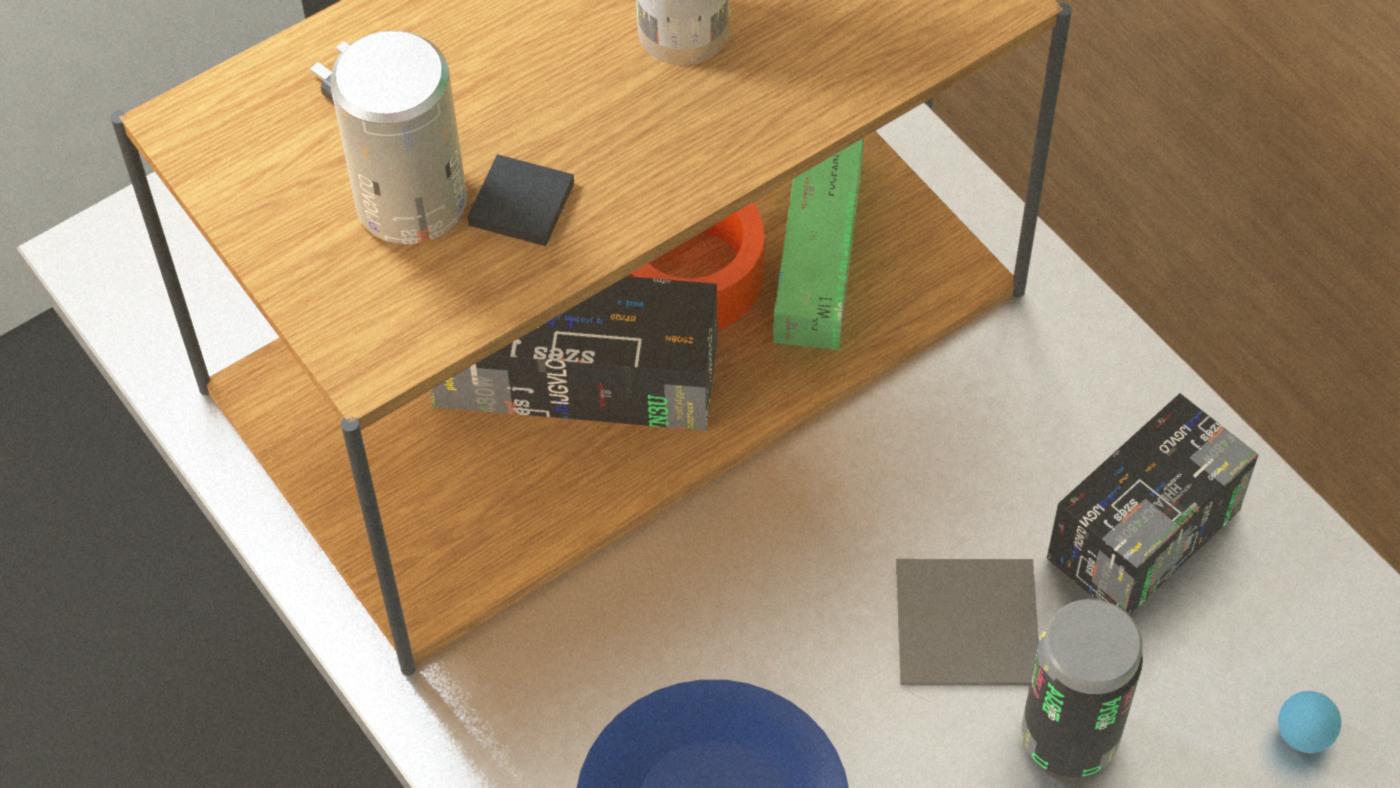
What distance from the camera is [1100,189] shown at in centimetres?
244.3

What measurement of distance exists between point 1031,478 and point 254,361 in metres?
0.553

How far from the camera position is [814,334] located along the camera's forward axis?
1818 millimetres

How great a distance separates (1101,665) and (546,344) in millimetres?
440

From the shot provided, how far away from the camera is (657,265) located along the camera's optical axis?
6.143 ft

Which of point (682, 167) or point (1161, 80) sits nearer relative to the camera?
point (682, 167)

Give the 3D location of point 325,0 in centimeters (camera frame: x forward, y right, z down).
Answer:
(307.0, -44.5, -46.7)

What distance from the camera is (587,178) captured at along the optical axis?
1545 millimetres

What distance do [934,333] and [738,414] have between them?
155 millimetres

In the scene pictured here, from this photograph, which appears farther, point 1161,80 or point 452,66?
point 1161,80

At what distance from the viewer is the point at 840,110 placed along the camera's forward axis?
61.83 inches

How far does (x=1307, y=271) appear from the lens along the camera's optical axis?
221.8cm

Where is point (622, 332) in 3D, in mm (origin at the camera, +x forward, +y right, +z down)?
(1753, -53, -42)

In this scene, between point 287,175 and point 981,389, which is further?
point 981,389

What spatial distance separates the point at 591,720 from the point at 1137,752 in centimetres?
35.5

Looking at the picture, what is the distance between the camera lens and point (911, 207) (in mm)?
1898

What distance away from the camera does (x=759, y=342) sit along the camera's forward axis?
6.022 feet
